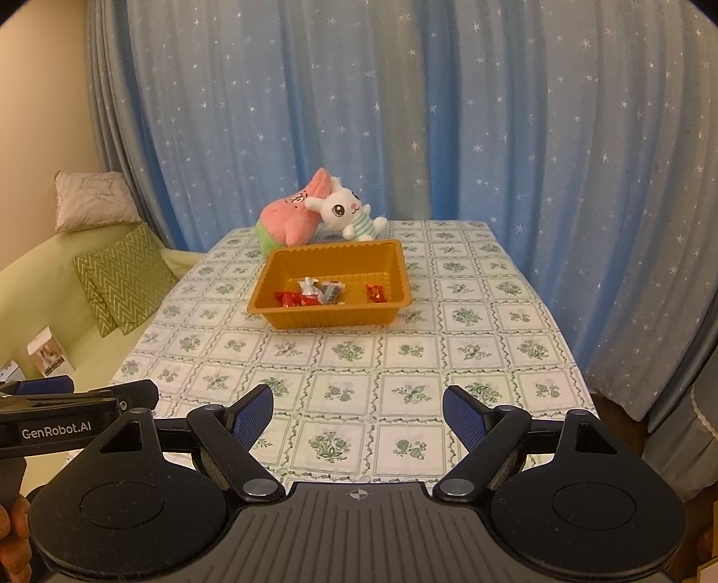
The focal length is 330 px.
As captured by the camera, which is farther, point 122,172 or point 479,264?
point 122,172

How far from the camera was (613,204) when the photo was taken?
0.704m

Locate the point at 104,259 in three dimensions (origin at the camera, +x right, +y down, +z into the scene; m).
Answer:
(-1.049, -0.212, 1.087)

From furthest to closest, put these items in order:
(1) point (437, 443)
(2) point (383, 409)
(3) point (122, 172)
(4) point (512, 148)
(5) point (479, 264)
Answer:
(3) point (122, 172) > (4) point (512, 148) > (5) point (479, 264) > (2) point (383, 409) > (1) point (437, 443)

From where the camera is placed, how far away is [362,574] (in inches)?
1.46

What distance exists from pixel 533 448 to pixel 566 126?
38.09 inches

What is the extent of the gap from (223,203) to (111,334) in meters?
0.742

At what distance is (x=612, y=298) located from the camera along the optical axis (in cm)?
92.9

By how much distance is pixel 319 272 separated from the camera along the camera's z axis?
2.299 ft

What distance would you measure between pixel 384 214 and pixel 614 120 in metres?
0.769

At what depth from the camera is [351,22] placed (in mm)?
710

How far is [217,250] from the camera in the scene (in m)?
0.878

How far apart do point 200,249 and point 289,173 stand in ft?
2.225

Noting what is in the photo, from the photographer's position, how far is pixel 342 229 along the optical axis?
77.7 cm

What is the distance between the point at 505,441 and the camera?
0.236ft

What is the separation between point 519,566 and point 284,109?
1204 mm

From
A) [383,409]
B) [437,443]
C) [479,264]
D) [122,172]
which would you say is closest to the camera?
[437,443]

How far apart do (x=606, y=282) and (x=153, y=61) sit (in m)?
1.925

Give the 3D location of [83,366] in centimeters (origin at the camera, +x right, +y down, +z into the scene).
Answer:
(-110.1, 22.5, 99.8)

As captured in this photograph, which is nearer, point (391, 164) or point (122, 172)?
point (391, 164)

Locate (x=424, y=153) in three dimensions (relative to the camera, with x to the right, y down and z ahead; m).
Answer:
(0.181, -0.427, 0.830)

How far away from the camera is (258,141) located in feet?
3.376

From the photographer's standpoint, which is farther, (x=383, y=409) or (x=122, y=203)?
(x=122, y=203)
